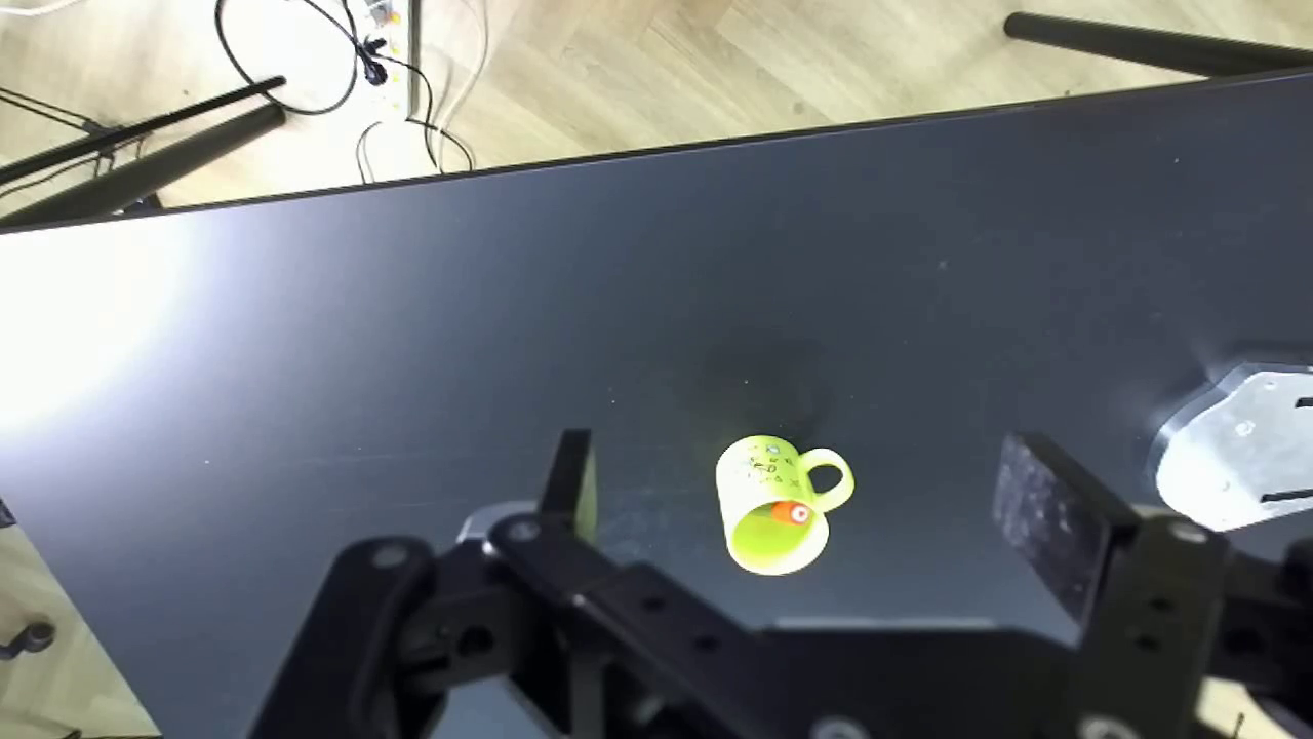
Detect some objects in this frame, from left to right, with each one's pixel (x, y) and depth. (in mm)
yellow-green mug: [774, 521]; 691 mm
orange toy: [796, 513]; 618 mm
silver metal plate: [1239, 453]; 724 mm

